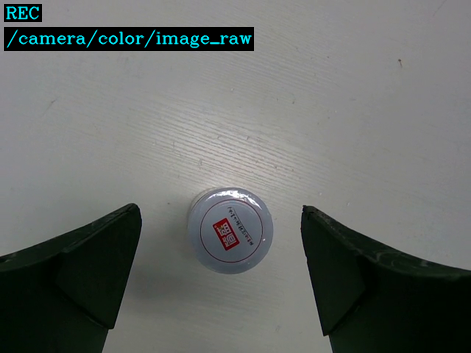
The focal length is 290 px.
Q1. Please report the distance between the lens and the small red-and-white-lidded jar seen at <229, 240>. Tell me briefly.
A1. It's 20.2cm away.

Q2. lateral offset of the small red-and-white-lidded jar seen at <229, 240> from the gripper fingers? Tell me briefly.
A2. It comes to 0.5cm to the right.

